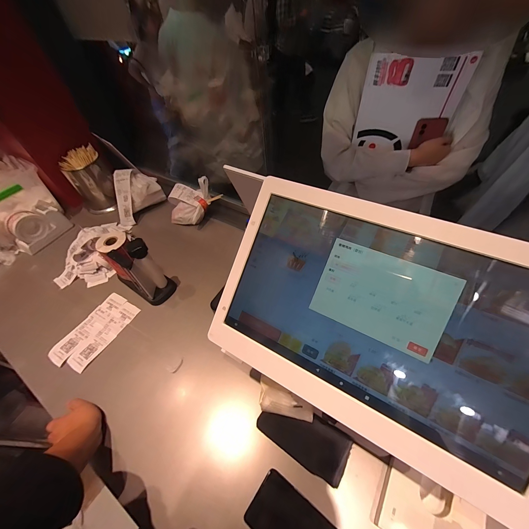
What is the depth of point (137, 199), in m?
0.795
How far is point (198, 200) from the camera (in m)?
0.738
